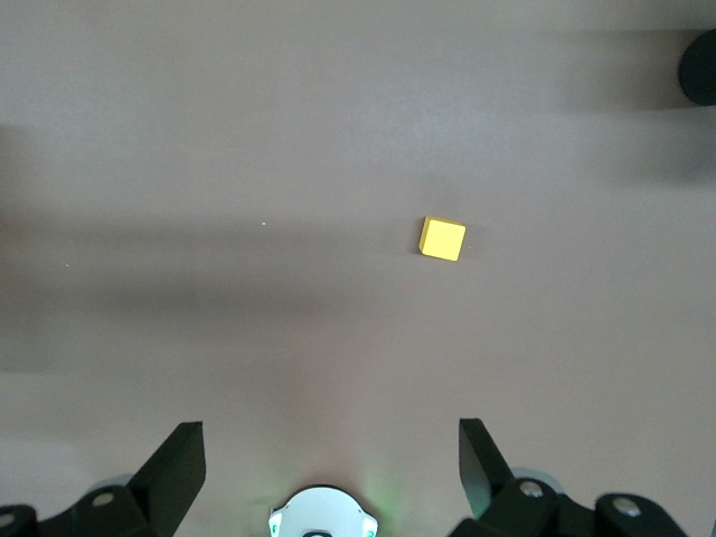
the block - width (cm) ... 5.8
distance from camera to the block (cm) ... 59.0
